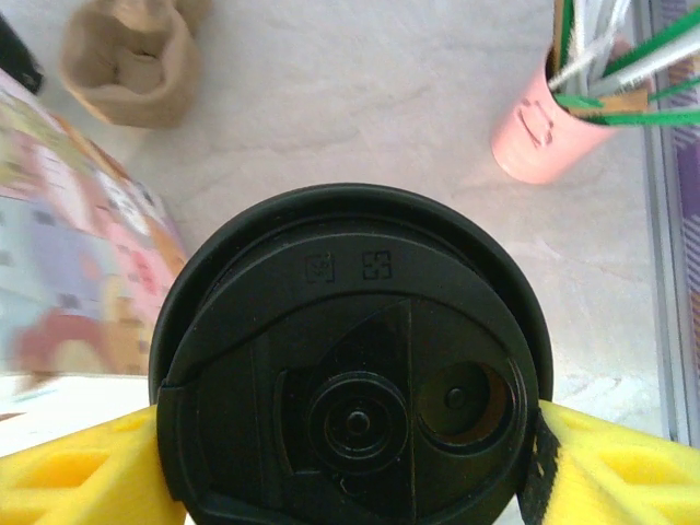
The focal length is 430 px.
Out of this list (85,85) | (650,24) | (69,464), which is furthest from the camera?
(650,24)

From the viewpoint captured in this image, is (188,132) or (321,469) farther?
(188,132)

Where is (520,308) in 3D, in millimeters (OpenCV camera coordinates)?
(38, 10, 93)

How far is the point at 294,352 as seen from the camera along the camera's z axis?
0.252ft

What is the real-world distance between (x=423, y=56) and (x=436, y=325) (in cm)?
47.5

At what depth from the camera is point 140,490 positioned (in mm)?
69

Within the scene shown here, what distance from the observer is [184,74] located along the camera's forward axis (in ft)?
1.243

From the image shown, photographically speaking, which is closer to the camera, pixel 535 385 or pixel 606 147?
pixel 535 385

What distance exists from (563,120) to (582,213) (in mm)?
138

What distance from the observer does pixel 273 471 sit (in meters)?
0.077

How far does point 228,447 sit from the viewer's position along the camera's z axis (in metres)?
0.077

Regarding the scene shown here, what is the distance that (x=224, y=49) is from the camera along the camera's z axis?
18.43 inches

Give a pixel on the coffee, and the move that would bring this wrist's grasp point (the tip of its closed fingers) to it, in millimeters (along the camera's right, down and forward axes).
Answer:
(350, 361), offset (0, -18, -16)

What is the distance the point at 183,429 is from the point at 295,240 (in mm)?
39

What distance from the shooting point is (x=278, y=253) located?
7.7 centimetres

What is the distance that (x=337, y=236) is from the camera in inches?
3.02

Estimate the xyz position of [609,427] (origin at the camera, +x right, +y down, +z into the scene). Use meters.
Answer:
(0.048, 0.029, 0.076)

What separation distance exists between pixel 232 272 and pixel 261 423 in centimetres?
2.8
